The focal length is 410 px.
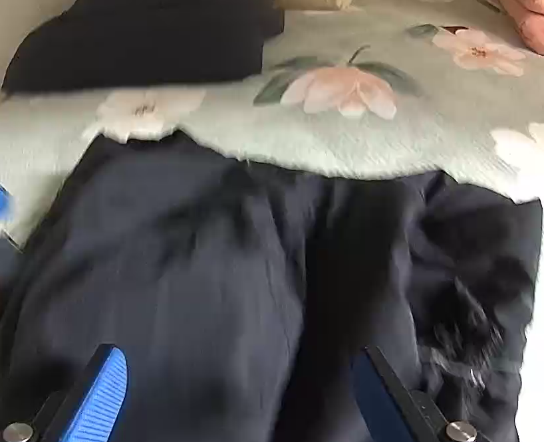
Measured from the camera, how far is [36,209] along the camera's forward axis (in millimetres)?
396

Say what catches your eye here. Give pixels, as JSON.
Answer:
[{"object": "jacket", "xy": [243, 308]}]

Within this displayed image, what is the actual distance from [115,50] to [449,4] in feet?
2.176

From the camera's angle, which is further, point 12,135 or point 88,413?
point 12,135

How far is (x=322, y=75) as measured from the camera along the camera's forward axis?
1.672 ft

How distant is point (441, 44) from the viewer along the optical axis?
575mm

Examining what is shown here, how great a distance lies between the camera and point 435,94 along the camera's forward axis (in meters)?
0.472

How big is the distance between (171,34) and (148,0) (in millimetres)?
106

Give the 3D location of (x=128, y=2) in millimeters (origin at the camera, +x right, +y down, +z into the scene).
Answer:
(-237, -377, 597)

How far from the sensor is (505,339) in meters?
0.213

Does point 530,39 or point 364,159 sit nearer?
point 364,159

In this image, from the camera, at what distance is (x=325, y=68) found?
0.523 metres

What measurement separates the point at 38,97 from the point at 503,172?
0.691m

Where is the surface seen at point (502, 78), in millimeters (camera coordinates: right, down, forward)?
(341, -214, 511)

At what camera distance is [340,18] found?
0.663 metres

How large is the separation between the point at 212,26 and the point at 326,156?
0.296 m

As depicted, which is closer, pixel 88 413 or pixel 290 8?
pixel 88 413

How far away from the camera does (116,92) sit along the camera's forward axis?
55.5 centimetres
